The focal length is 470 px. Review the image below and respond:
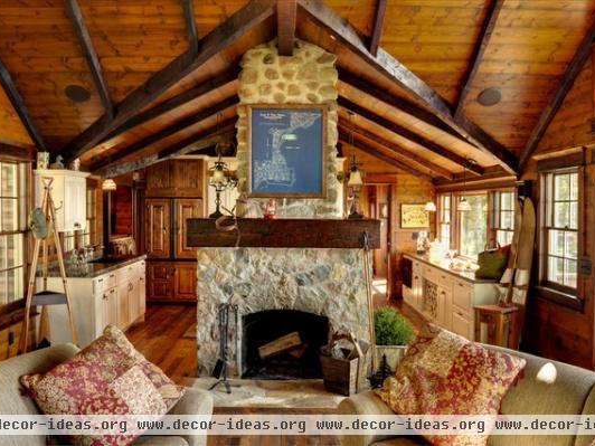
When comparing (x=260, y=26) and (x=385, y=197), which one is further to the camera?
(x=385, y=197)

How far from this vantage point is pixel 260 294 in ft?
16.1

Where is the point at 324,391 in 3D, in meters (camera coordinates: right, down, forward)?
(0.26, 1.60, 4.49)

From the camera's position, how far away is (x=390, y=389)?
2634 mm

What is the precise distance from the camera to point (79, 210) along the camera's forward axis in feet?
18.2

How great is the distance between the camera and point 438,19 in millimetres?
4090

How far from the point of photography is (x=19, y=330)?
4.94m

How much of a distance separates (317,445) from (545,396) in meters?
1.71

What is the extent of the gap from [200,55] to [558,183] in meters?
3.81

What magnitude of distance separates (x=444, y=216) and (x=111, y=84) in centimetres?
639

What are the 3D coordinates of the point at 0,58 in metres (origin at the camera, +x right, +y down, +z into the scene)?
(-2.81, -1.55, 4.39)

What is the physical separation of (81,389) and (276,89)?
11.8 ft

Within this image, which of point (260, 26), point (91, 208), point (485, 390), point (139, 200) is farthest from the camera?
point (139, 200)

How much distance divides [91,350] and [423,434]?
1.79m

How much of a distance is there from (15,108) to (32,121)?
9.5 inches

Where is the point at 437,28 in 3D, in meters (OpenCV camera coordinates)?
(1.22, -1.70, 4.18)

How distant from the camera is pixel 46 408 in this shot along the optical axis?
2199 mm

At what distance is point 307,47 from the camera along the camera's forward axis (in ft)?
16.3

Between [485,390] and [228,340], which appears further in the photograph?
[228,340]

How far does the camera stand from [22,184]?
16.6 feet

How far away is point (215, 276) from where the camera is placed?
491 centimetres

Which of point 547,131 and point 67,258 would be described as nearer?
point 547,131

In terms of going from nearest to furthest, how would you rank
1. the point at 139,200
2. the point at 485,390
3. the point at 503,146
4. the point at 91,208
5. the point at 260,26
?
1. the point at 485,390
2. the point at 260,26
3. the point at 503,146
4. the point at 91,208
5. the point at 139,200
